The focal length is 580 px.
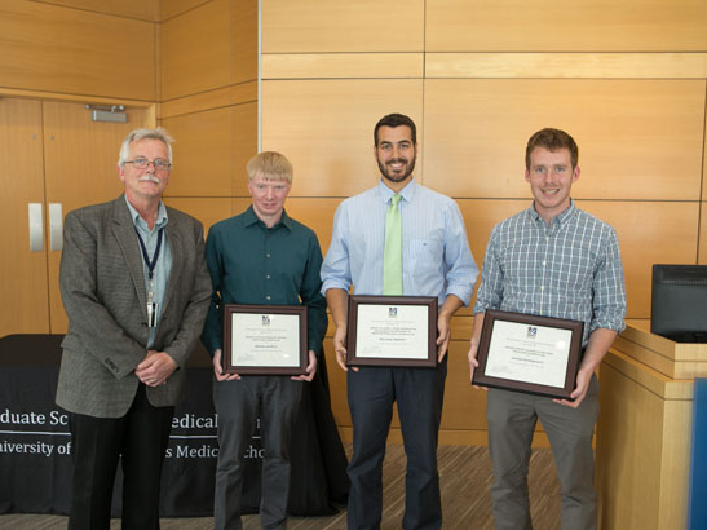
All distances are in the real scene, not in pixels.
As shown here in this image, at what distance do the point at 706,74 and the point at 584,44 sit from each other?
0.79 m

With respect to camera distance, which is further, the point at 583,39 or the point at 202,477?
the point at 583,39

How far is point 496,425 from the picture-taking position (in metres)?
2.28

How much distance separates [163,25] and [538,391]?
511cm

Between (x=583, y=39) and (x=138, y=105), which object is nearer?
(x=583, y=39)

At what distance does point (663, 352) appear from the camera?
2114 mm

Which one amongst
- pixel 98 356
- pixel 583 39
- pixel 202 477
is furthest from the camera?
pixel 583 39

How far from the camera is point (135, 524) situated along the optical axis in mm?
2233

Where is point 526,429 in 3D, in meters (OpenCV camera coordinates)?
(0.68, 0.65, 2.28)

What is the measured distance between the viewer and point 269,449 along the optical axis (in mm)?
2505

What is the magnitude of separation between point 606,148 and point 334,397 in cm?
250

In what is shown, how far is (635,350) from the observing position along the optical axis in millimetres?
2340

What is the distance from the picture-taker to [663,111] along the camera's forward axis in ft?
12.2

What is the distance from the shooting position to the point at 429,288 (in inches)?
101

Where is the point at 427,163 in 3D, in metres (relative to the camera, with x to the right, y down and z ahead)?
(0.50, -0.68, 3.90)

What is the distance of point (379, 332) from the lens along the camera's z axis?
7.69 ft

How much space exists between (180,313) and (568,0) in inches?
124

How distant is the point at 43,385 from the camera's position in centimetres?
295

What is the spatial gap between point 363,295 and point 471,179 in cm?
182

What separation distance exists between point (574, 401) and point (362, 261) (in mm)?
1053

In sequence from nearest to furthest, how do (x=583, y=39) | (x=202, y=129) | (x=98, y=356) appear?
(x=98, y=356) → (x=583, y=39) → (x=202, y=129)

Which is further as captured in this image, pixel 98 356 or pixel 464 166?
pixel 464 166

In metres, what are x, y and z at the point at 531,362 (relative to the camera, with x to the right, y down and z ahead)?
(0.64, 0.35, 2.09)
